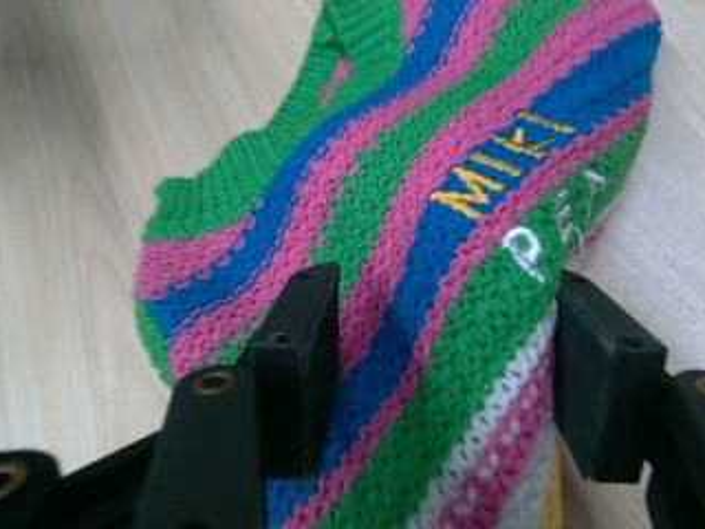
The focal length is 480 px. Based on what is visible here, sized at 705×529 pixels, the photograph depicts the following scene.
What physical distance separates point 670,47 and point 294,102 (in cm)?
12.2

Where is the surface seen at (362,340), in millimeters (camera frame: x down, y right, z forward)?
(15, 2, 94)

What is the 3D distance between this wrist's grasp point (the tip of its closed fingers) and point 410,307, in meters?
0.021

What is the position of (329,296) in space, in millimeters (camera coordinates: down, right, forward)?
(6, -4, 84)

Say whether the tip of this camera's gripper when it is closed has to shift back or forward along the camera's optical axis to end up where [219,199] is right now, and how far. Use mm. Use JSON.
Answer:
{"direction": "forward", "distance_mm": 39}

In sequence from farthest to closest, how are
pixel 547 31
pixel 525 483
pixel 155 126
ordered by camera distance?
pixel 155 126 > pixel 547 31 > pixel 525 483

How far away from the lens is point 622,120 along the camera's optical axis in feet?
0.313

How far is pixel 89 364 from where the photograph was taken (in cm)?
17.2

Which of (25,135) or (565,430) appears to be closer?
(565,430)

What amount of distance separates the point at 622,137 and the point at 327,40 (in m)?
0.111

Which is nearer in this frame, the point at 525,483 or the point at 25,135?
the point at 525,483

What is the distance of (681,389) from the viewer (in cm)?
6.0

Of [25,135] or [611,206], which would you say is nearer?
[611,206]

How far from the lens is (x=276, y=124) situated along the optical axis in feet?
0.564

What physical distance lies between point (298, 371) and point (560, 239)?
54mm

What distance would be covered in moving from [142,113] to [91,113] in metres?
0.029

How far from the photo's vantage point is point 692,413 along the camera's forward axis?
5.6 cm

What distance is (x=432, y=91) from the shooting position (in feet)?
0.410

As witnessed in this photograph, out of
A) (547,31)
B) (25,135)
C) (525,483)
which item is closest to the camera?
(525,483)

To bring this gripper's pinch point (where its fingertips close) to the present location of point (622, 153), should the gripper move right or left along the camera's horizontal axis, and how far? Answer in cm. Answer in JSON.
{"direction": "right", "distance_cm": 3.9}

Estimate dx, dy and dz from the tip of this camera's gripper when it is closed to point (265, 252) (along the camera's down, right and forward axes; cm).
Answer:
(-1.0, -3.9, 1.4)

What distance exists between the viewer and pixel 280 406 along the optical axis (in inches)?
2.79

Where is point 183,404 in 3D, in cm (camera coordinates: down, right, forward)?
(1.8, -2.1, 6.3)

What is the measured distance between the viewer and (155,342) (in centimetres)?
12.0

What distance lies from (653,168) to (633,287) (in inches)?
1.39

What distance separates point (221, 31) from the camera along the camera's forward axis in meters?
0.206
